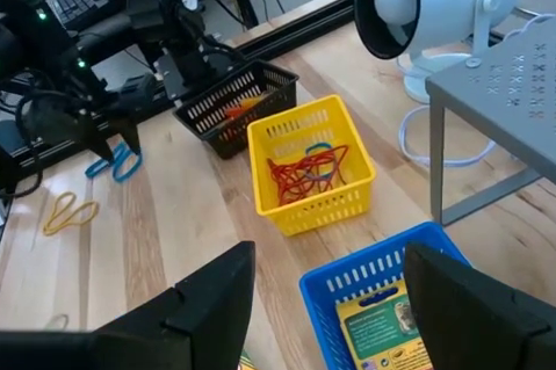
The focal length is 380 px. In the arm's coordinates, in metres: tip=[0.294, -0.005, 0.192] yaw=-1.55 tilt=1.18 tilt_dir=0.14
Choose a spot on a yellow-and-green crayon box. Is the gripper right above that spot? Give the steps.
Yellow-and-green crayon box: pixel (394, 341)
Spot straight below the gripper: below the picture
Offset right in the picture ≈ 0.008 m
Offset up in the picture ≈ 0.053 m
Picture right, in the arm's axes = (cos(yaw), sin(yaw)) = (cos(-1.55), sin(-1.55)) = (0.021, -1.000)
Picture up, in the arm's axes = (-sin(yaw), cos(yaw)) = (1.000, 0.021)
Move = offset right × picture right + offset up × picture up = 0.008 × (0.021, -1.000) + 0.053 × (1.000, 0.021) = (0.053, -0.007) m
New position = tip + move = (0.294, -0.005) + (0.053, -0.007) = (0.347, -0.012) m
Distance to move = √(0.053² + (-0.007)²) = 0.053 m
Lined up (within 0.02 m)? 0.053 ≥ 0.02, so no
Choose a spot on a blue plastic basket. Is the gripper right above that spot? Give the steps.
Blue plastic basket: pixel (369, 285)
Spot straight below the gripper: below the picture
Offset right in the picture ≈ -0.002 m
Offset up in the picture ≈ 0.099 m
Picture right, in the arm's axes = (cos(yaw), sin(yaw)) = (cos(-1.55), sin(-1.55)) = (0.021, -1.000)
Picture up, in the arm's axes = (-sin(yaw), cos(yaw)) = (1.000, 0.021)
Move = offset right × picture right + offset up × picture up = -0.002 × (0.021, -1.000) + 0.099 × (1.000, 0.021) = (0.099, 0.004) m
New position = tip + move = (0.294, -0.005) + (0.099, 0.004) = (0.393, -0.001) m
Distance to move = √(0.099² + 0.004²) = 0.099 m
Lined up (within 0.02 m)? 0.099 ≥ 0.02, so no
